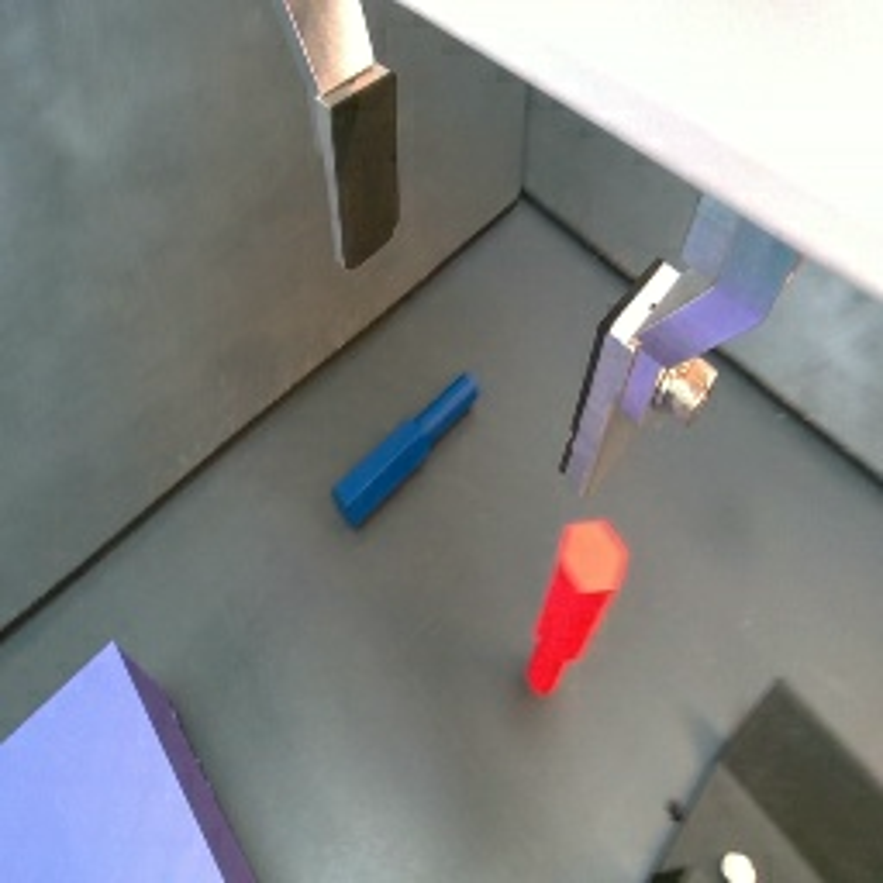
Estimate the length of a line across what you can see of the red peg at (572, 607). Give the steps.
True span ≈ 2.0 cm
Endpoints: (547, 601), (601, 615)
Apparent span = sqrt((601 - 547)^2 + (615 - 601)^2) = 56 px
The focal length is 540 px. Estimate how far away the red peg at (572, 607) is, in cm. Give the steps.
Distance from the camera = focal length * true span / apparent span = 540 * 2.0 / 56 = 19.3 cm
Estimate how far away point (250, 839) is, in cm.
23.8
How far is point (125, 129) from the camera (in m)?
0.285
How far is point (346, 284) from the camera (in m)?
0.356
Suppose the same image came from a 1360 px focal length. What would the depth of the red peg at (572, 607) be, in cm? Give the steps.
Distance from the camera = focal length * true span / apparent span = 1360 * 2.0 / 56 = 48.6 cm
